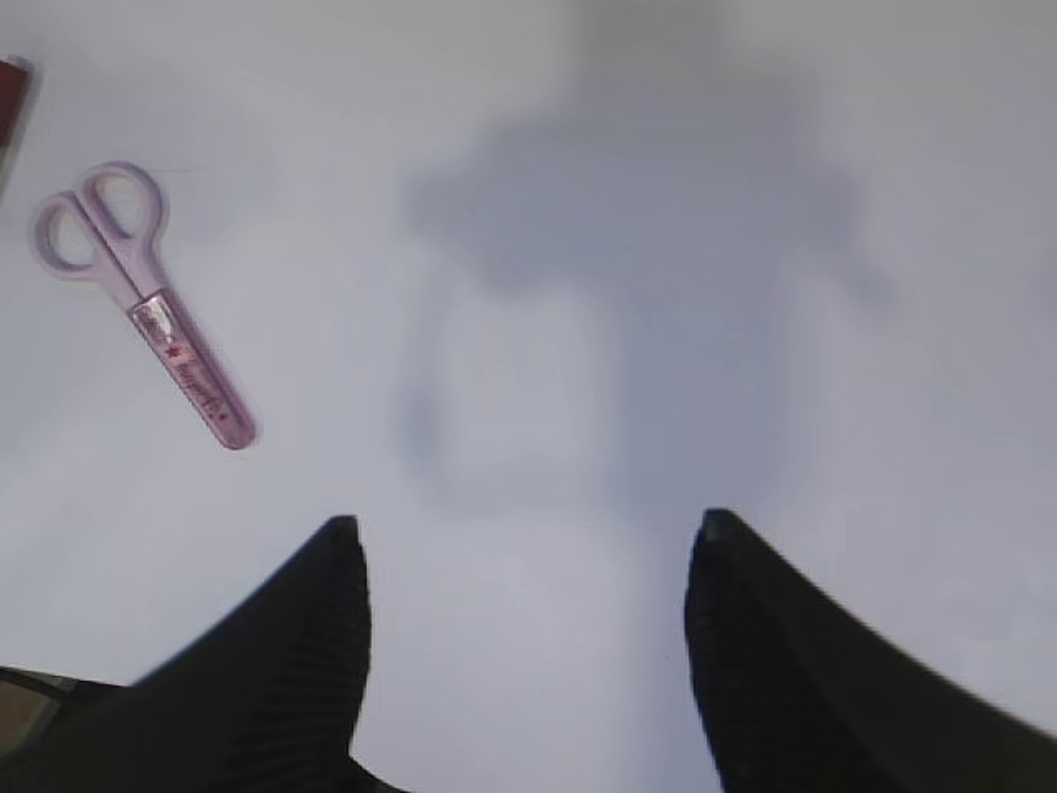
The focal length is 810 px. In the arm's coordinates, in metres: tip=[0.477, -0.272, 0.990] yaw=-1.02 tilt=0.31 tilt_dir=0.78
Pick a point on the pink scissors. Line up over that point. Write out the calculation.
Pink scissors: pixel (139, 296)
Going straight down, the gripper lands at: (551, 368)
Gap right in the picture ≈ -0.162 m
Gap up in the picture ≈ 0.028 m
Picture right, in the arm's axes = (cos(yaw), sin(yaw)) = (cos(-1.02), sin(-1.02)) = (0.523, -0.852)
Picture up, in the arm's axes = (-sin(yaw), cos(yaw)) = (0.852, 0.523)
Move = gap right * picture right + gap up * picture up = -0.162 * (0.523, -0.852) + 0.028 * (0.852, 0.523) = (-0.061, 0.153) m
Goal = tip + move = (0.477, -0.272) + (-0.061, 0.153) = (0.416, -0.119) m
Length of the move = sqrt((-0.061)^2 + 0.153^2) = 0.165 m
Lined up before the move (within 0.02 m)? 0.165 >= 0.02, so no
